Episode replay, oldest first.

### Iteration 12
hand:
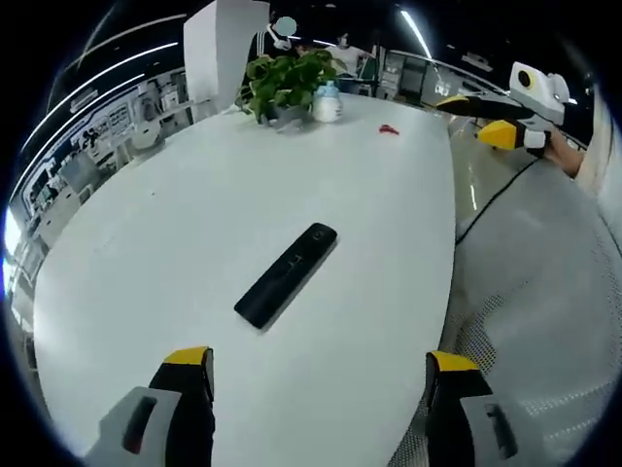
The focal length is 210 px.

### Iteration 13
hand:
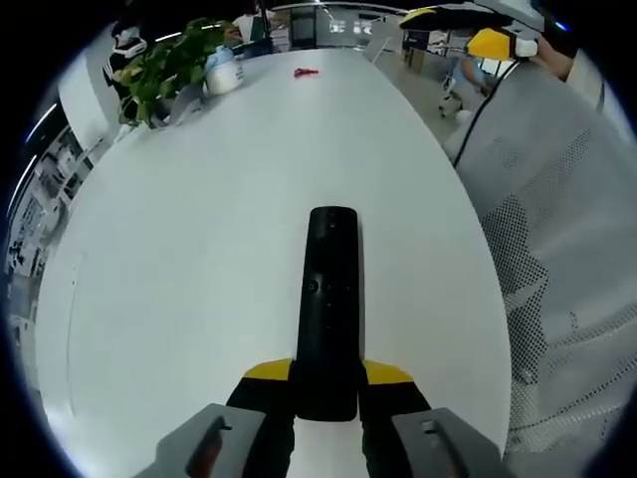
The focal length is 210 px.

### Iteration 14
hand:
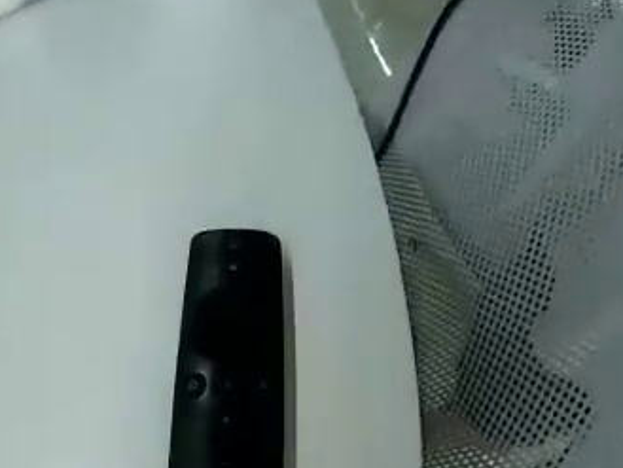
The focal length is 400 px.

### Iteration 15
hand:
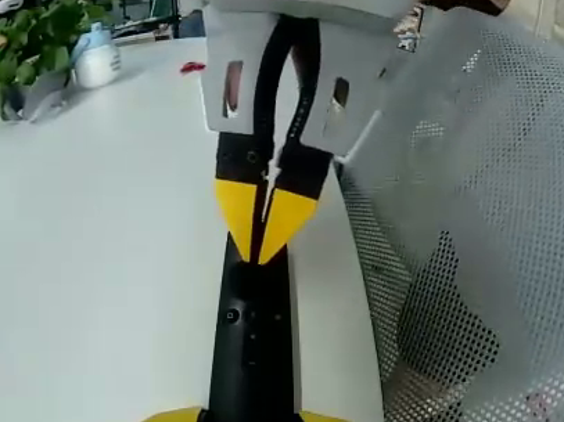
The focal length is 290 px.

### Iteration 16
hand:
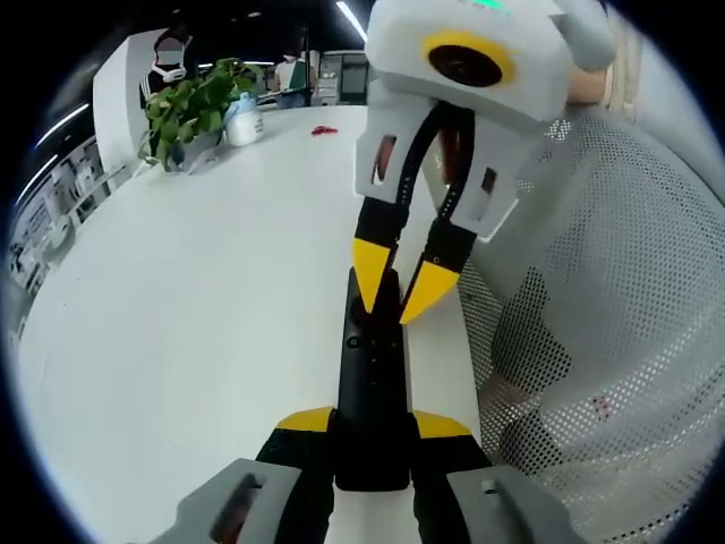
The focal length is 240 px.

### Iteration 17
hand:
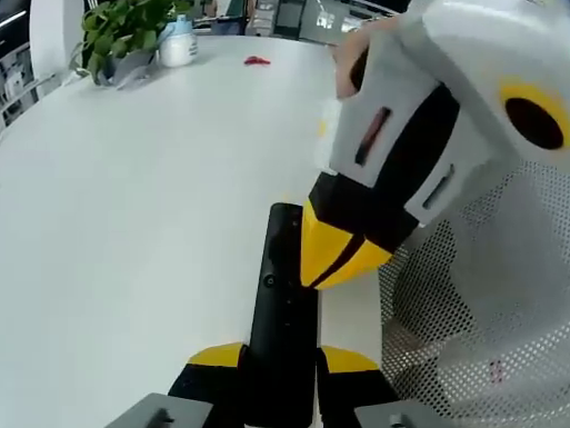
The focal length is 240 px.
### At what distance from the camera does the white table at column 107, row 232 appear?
15.2 centimetres

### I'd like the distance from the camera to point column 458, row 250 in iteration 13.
16.0 centimetres

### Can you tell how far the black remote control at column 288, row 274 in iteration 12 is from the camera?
21.5 centimetres

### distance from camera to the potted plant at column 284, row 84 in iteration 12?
47.1 centimetres

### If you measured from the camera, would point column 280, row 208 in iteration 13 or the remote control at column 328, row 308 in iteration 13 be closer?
the remote control at column 328, row 308 in iteration 13

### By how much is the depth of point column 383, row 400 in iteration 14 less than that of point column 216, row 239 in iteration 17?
2.5 centimetres

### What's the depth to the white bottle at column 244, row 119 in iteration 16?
41.2 centimetres

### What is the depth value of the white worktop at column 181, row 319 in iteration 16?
15.0 centimetres

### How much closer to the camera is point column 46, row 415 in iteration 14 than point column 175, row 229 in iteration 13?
6.2 centimetres

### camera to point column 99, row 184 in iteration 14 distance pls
18.8 centimetres

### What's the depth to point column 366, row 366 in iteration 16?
12.8 centimetres

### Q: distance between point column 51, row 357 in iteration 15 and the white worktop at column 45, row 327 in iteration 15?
2.3 centimetres

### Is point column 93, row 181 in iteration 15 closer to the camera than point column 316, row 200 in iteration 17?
nope

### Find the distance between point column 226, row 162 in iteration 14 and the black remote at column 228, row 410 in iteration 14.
13.7 centimetres

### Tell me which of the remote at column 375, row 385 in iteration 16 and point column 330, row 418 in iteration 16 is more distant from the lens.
the remote at column 375, row 385 in iteration 16

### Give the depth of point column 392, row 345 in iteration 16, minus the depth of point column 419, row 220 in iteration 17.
3.5 centimetres

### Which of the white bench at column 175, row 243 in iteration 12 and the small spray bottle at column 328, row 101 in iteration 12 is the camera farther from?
the small spray bottle

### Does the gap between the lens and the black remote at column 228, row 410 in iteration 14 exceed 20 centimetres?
nope

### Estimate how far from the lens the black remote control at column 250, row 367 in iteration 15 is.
11.3 centimetres

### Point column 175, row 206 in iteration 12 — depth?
31.0 centimetres

